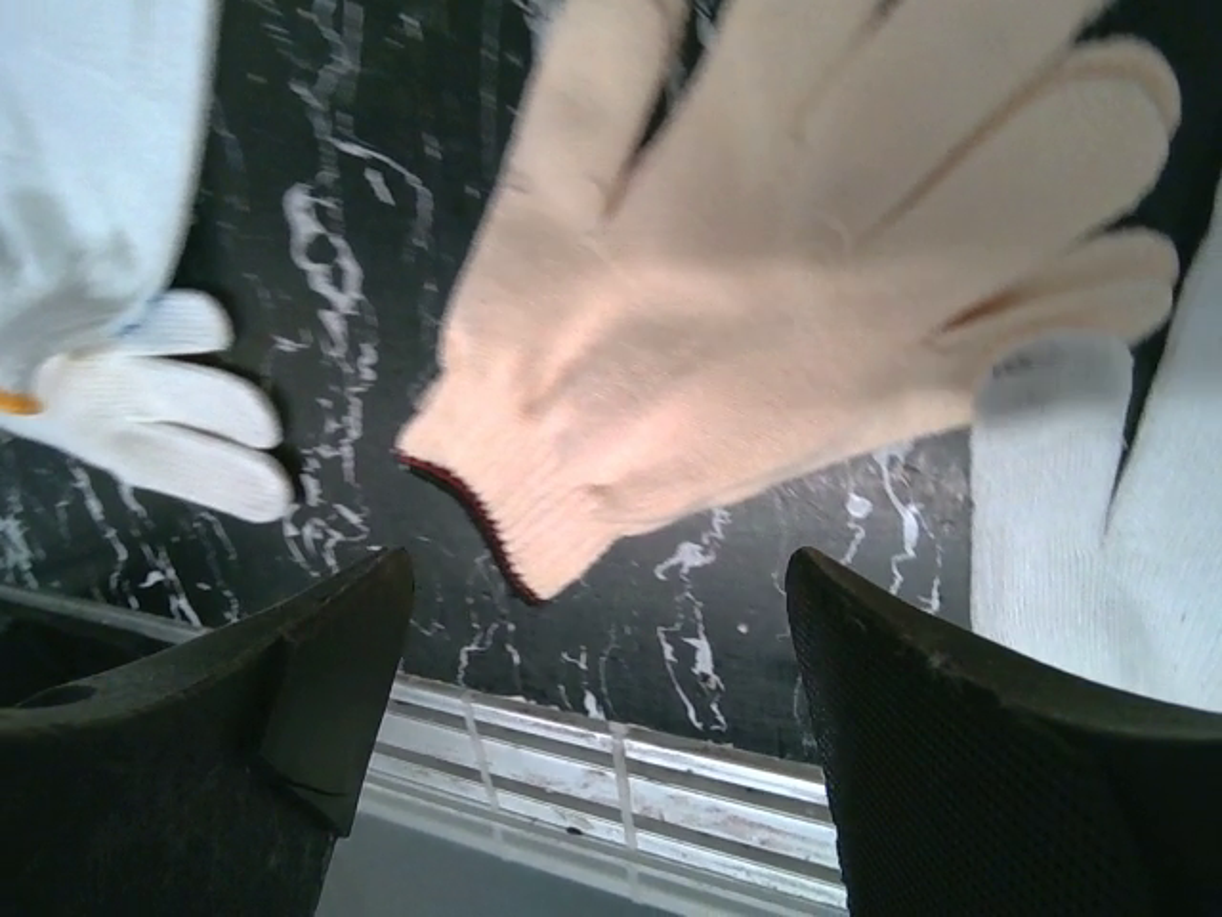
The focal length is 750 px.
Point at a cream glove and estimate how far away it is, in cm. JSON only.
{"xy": [718, 314], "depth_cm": 19.7}
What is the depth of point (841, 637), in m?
0.12
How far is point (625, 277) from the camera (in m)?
0.20
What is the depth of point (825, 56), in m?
0.17
